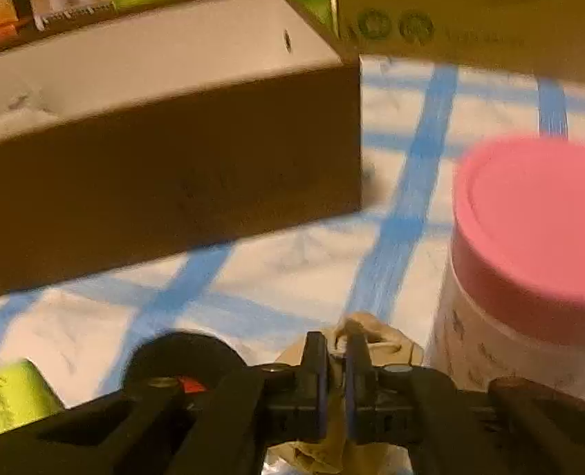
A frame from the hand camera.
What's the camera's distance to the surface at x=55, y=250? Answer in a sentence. That's 32.3 cm.
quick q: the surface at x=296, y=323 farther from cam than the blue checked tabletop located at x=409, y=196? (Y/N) N
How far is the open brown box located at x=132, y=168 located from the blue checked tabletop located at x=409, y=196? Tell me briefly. approx 20.3 cm
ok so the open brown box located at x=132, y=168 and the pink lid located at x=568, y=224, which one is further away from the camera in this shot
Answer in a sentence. The open brown box sits farther back.
